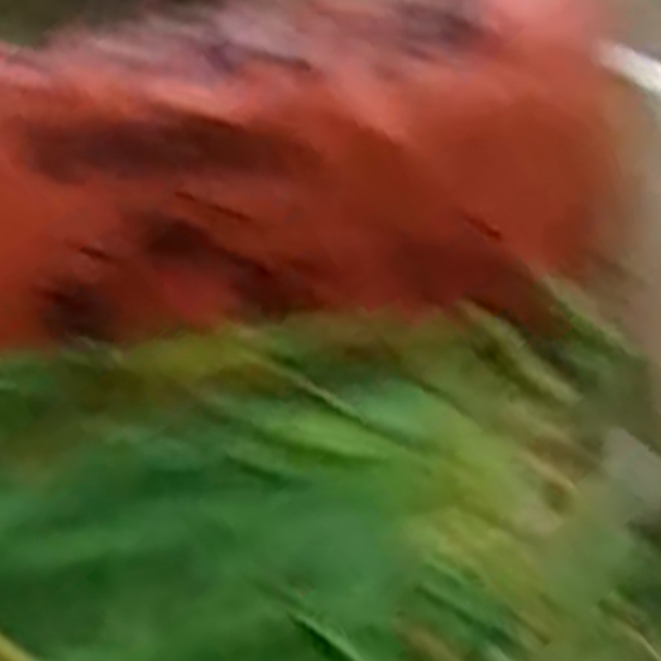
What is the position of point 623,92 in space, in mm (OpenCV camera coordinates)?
(176, -144, 900)

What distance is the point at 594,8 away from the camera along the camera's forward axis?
2.866ft

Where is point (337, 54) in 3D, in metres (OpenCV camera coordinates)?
(0.005, -0.172, 0.908)

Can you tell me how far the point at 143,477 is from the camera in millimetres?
897

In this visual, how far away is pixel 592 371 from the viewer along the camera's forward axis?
35.83 inches

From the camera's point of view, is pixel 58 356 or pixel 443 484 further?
pixel 58 356

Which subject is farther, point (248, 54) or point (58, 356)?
point (58, 356)

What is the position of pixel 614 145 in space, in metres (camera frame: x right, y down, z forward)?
(0.175, -0.115, 0.924)

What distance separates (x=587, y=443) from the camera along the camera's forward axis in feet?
2.933

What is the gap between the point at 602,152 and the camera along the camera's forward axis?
92.9cm

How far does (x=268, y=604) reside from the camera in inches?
33.05

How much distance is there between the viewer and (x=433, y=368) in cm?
96.1

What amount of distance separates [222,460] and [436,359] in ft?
0.520

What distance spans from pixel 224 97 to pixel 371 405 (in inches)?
8.39

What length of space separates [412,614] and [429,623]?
11 millimetres

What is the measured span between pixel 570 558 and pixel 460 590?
6.6 centimetres

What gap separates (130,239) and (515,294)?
250mm

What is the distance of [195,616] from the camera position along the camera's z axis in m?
0.848

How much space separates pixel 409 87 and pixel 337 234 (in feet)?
0.386

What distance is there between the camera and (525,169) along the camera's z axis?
0.948 metres
